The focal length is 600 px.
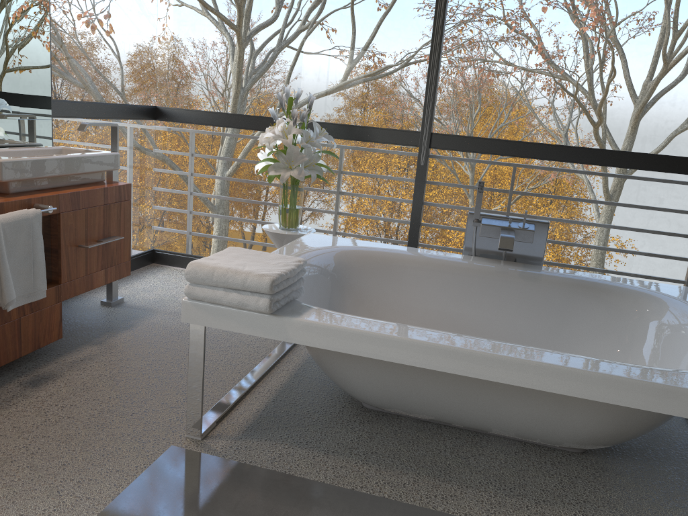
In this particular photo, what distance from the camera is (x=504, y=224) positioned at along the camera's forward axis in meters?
2.95

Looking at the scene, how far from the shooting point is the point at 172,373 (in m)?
2.55

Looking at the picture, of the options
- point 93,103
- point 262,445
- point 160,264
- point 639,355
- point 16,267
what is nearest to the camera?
point 262,445

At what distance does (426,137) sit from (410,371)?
1834mm

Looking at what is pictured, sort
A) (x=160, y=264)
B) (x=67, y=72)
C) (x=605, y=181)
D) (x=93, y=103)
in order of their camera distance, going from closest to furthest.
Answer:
(x=93, y=103)
(x=160, y=264)
(x=67, y=72)
(x=605, y=181)

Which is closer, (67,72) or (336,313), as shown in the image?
(336,313)

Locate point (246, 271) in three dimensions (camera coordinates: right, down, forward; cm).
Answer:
(-31, 6, 189)

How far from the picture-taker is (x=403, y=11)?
17.3ft

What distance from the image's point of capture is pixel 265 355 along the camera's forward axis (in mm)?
2819

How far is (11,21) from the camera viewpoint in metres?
2.70

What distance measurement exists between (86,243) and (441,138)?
2023 mm

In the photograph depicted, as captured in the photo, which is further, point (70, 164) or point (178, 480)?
point (70, 164)

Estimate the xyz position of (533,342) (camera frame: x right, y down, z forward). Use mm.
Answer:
(869, 413, 2728)

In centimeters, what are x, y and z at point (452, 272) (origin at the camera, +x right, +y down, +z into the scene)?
(52, 10, 287)

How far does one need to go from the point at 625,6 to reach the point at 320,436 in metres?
4.42

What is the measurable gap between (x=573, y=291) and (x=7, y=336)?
2.42 m

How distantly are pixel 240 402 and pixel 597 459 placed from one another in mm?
1358

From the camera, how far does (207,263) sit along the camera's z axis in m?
1.93

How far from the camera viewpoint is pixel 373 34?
15.1 m

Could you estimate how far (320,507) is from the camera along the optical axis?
1.77m

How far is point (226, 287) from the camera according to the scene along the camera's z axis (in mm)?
1930

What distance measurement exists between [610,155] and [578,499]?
2041 millimetres

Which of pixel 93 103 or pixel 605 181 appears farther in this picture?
pixel 605 181
